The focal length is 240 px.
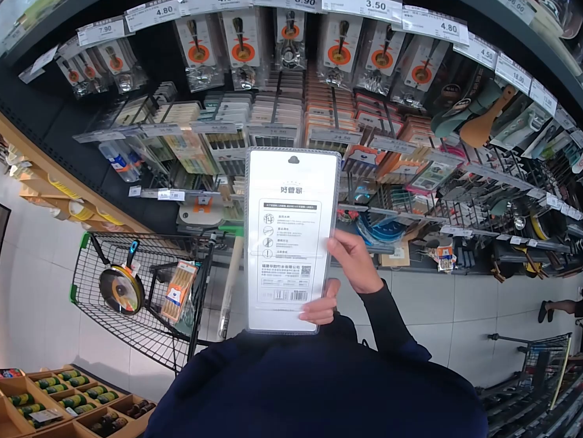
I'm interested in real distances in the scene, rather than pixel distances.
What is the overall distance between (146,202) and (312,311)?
91.1cm

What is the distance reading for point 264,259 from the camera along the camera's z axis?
1.184 ft

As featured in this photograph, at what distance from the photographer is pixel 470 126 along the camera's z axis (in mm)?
446

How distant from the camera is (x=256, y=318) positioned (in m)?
0.389

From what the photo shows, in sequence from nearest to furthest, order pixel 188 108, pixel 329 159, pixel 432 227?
pixel 329 159, pixel 188 108, pixel 432 227

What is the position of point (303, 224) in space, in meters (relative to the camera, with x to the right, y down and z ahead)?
(0.017, 0.008, 0.348)

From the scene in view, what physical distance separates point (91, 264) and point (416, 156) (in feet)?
4.799

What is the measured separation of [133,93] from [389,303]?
90.1cm

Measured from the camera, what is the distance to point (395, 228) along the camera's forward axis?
1277mm

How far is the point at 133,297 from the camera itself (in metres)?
0.980

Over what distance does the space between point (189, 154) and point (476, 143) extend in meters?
0.802

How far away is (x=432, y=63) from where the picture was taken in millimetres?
350

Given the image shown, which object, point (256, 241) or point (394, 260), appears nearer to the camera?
point (256, 241)

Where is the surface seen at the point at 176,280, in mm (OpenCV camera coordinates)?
(-582, 311, 1106)

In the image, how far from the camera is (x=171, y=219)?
1219 mm

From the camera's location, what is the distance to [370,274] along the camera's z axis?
0.360m

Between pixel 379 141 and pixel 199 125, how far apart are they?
37.4 centimetres

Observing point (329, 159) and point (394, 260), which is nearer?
point (329, 159)

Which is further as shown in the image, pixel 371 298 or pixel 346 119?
pixel 346 119

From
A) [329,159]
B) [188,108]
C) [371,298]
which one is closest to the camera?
[329,159]

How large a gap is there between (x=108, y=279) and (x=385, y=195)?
1.427 metres

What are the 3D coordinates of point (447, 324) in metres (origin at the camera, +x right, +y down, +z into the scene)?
(1.300, 0.839, 1.548)

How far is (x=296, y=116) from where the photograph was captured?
540 mm
